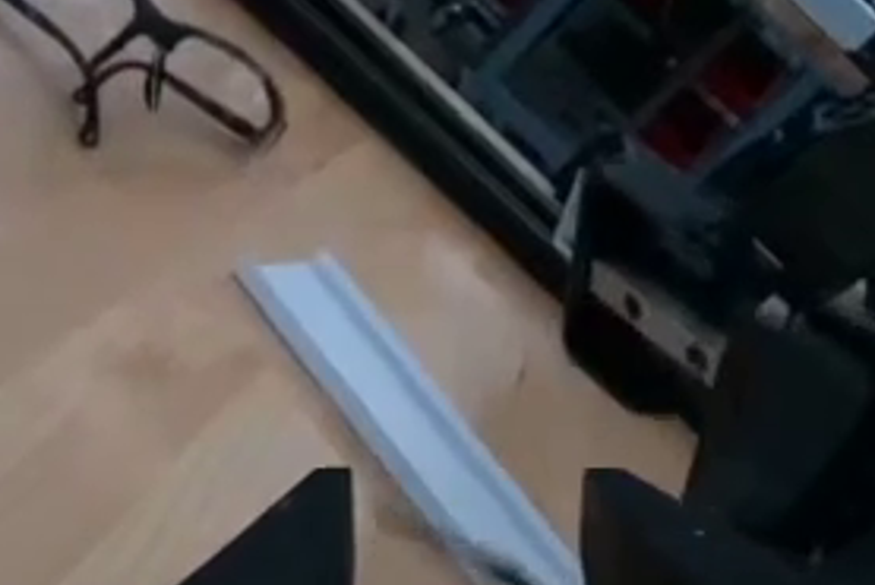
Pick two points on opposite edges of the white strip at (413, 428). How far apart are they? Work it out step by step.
True span ~ 14.3 cm
Endpoints: (286, 262), (531, 581)
Span in pixels = sqrt((531 - 286)**2 + (581 - 262)**2) = 402 px
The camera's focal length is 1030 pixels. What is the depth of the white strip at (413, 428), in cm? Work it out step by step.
Distance = focal length * true span / span in pixels = 1030 * 14.3 / 402 = 36.6 cm
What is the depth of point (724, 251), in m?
0.221
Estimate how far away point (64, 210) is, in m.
0.311
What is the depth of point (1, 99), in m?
0.329
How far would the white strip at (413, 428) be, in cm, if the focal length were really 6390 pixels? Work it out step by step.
Distance = focal length * true span / span in pixels = 6390 * 14.3 / 402 = 227.3 cm
